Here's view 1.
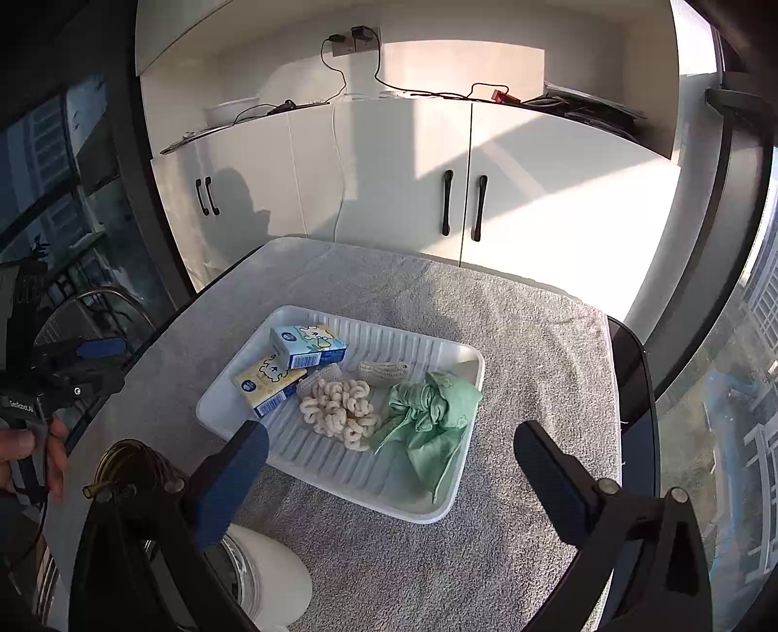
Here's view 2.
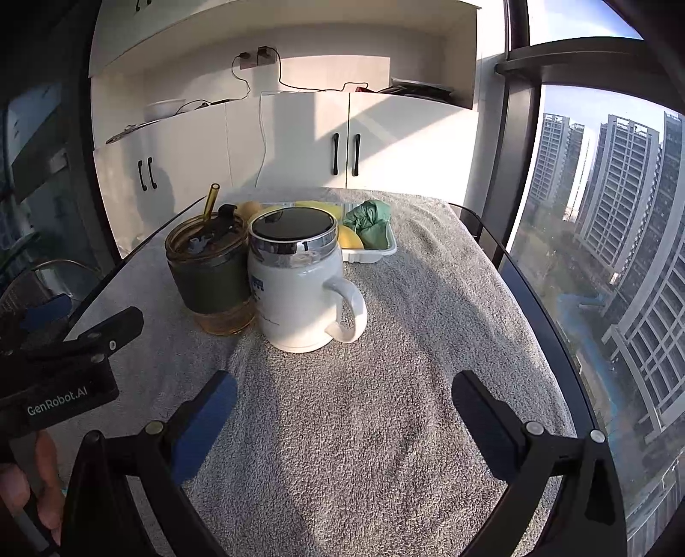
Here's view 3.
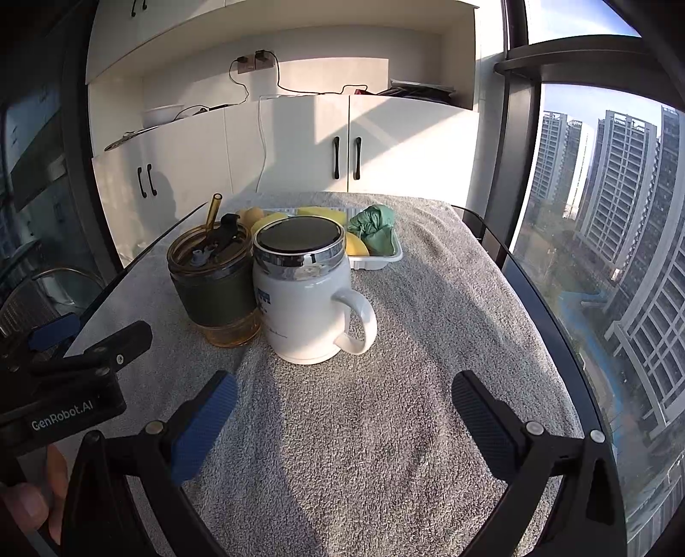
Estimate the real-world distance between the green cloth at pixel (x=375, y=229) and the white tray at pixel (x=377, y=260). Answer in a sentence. The 3D distance between the green cloth at pixel (x=375, y=229) and the white tray at pixel (x=377, y=260) comes to 7.6 centimetres.
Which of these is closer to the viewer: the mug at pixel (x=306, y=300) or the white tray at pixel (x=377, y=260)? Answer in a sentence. Measured from the camera, the closer of the mug at pixel (x=306, y=300) and the white tray at pixel (x=377, y=260) is the mug.
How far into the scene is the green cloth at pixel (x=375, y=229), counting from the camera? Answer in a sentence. The green cloth at pixel (x=375, y=229) is at a depth of 39.3 centimetres.
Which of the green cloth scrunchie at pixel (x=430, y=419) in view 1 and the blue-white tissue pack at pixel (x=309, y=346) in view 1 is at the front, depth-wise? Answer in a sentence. For the green cloth scrunchie at pixel (x=430, y=419) in view 1 versus the blue-white tissue pack at pixel (x=309, y=346) in view 1, closer to the camera is the green cloth scrunchie.
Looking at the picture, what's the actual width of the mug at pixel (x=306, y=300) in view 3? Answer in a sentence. Width-wise, the mug at pixel (x=306, y=300) in view 3 comes in at 8.0 centimetres.
